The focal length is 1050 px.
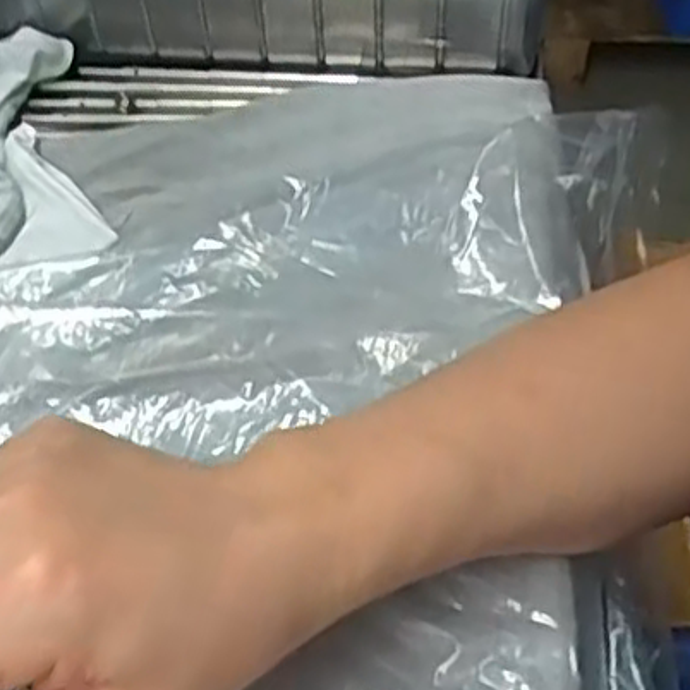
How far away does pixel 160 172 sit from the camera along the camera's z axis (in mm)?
461

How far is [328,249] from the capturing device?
16.65 inches

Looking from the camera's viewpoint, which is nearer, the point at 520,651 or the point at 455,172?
the point at 520,651

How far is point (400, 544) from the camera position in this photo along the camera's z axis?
283 millimetres

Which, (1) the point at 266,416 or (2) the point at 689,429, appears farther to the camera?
(1) the point at 266,416

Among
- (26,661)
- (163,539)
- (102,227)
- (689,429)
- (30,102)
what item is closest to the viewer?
(26,661)

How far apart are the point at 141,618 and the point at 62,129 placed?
32.3cm

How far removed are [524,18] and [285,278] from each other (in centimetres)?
17.1

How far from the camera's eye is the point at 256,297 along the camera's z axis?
16.26 inches

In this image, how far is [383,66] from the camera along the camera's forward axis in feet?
1.67

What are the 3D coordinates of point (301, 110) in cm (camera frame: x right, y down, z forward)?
(-1.9, -10.4, 46.2)

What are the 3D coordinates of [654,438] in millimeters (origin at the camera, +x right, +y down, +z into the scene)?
(92, 28, 321)

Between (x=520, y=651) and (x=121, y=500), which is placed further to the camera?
(x=520, y=651)

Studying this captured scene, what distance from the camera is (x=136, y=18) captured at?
1.653 ft

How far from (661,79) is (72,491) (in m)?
1.66

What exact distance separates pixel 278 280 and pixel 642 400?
6.01 inches

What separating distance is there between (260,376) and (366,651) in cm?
11.3

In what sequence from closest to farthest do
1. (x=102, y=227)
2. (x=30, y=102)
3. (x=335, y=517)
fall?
(x=335, y=517)
(x=102, y=227)
(x=30, y=102)

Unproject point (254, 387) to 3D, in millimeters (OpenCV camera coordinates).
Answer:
(-34, 16, 399)

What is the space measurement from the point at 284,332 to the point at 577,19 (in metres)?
1.51

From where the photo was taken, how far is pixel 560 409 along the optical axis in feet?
1.06

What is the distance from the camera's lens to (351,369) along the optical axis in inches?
15.72

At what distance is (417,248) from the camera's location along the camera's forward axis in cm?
43.4
